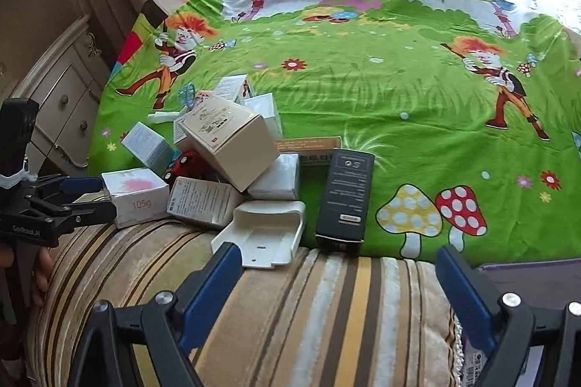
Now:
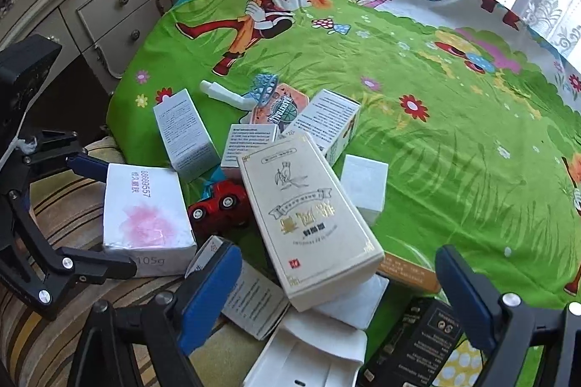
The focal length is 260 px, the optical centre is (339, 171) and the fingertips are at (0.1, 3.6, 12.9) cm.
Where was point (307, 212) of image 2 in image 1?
[217, 119]
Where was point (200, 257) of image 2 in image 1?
[173, 193]
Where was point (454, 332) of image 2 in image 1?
[363, 165]
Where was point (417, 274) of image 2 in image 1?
[316, 142]
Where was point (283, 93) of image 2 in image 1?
[201, 95]
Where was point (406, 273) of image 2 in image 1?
[308, 146]
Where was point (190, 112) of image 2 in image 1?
[146, 131]
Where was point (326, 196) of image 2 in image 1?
[226, 109]
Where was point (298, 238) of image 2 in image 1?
[214, 130]
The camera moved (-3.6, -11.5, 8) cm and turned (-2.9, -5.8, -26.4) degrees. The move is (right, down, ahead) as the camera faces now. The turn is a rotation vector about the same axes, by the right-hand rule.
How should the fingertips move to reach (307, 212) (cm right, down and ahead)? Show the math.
Same point in image 1: (217, 119)
Lens distortion: too large to triangulate
Depth by eye ≈ 13.2 cm
Right of the camera = (x − centre x) × depth ÷ focal length = (307 − 339) × 13.2 ÷ 260 = -1.6 cm
Down from the camera = (y − centre y) × depth ÷ focal length = (212 − 171) × 13.2 ÷ 260 = 2.1 cm
From the fingertips = (right, down, depth) − fingertips = (-1.6, 2.1, 13.2) − (0.1, 3.6, 12.9) = (-1.7, -1.5, 0.3) cm
Would the fingertips close on that exact spot? maybe
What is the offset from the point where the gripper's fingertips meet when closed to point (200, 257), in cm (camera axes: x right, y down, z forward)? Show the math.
Same point in image 1: (173, 193)
Lens distortion: too large to triangulate
Depth by eye ≈ 14.9 cm
Right of the camera ≈ -9.3 cm
Down from the camera ≈ 5.8 cm
From the fingertips = (right, down, depth) − fingertips = (-9.3, 5.8, 14.9) − (0.1, 3.6, 12.9) = (-9.4, 2.2, 2.0) cm
Would the fingertips close on that exact spot? no
